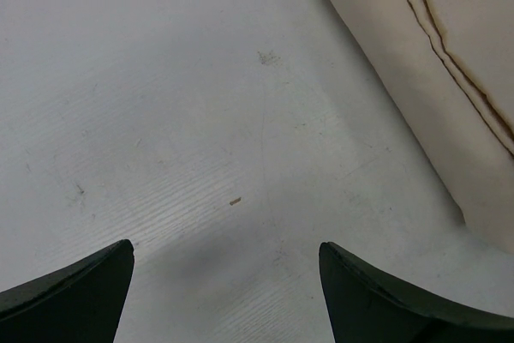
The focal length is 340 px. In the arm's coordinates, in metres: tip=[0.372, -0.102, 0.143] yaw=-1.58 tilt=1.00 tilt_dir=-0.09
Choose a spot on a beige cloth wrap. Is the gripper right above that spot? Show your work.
Beige cloth wrap: at (440, 55)
Where the gripper would land: (214, 247)
Offset right in the image ≈ 0.170 m
Offset up in the image ≈ 0.152 m
Image right, in the arm's axes = (cos(yaw), sin(yaw)) = (cos(-1.58), sin(-1.58)) = (-0.009, -1.000)
Image up, in the arm's axes = (-sin(yaw), cos(yaw)) = (1.000, -0.009)
Move = offset right × image right + offset up × image up = 0.170 × (-0.009, -1.000) + 0.152 × (1.000, -0.009) = (0.150, -0.171) m
New position = tip + move = (0.372, -0.102) + (0.150, -0.171) = (0.522, -0.273) m
Length of the move = √(0.150² + (-0.171)²) = 0.227 m
Lined up (within 0.02 m)? 0.227 ≥ 0.02, so no
